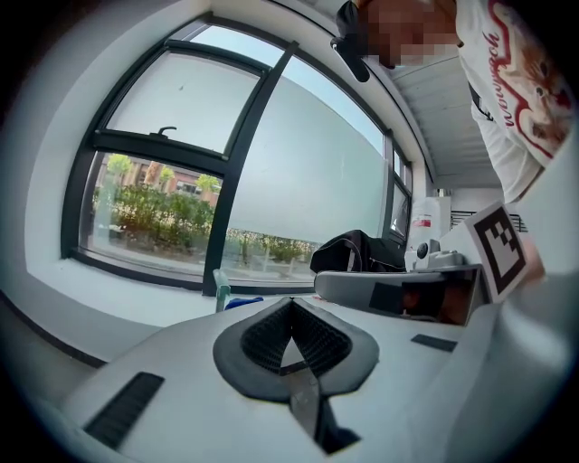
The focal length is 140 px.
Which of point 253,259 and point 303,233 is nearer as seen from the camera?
point 253,259

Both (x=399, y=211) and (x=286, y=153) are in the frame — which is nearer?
(x=286, y=153)

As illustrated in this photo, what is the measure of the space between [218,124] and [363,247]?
0.97m

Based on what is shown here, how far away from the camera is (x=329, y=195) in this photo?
1.06 metres

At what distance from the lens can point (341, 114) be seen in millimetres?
1117

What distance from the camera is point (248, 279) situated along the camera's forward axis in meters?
0.82

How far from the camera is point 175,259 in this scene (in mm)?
610

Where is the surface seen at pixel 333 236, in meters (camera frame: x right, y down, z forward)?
(0.360, 0.049, 1.123)

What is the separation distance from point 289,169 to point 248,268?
696 mm

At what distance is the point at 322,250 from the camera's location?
1.994 ft

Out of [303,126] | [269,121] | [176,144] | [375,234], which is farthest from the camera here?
[375,234]

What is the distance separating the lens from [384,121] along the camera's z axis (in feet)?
4.60

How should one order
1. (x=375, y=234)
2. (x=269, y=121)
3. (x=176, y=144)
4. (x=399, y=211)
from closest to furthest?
(x=176, y=144)
(x=269, y=121)
(x=375, y=234)
(x=399, y=211)

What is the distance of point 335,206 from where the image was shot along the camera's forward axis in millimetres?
1100

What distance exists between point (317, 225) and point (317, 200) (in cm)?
19.2

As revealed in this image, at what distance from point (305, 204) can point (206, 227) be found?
0.65m

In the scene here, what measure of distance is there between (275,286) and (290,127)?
110.3 cm

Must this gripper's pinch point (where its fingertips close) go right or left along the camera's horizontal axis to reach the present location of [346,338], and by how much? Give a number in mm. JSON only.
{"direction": "right", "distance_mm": 20}

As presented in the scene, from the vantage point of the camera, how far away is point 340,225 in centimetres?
115.1

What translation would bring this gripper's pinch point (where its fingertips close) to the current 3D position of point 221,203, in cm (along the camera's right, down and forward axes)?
(-34.3, -18.3, 50.2)

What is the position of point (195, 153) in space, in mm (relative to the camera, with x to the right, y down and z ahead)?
(-475, -389, 550)

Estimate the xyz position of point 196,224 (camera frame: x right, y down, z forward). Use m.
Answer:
(-0.507, -0.032, 0.654)

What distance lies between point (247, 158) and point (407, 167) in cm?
285.9

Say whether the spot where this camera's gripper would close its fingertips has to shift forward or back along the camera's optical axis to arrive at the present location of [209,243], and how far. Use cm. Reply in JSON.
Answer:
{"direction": "forward", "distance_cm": 48.9}

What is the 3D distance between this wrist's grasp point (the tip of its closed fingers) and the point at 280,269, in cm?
84.1

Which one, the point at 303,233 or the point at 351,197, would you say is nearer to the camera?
the point at 303,233

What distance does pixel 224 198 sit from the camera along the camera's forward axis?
0.62m
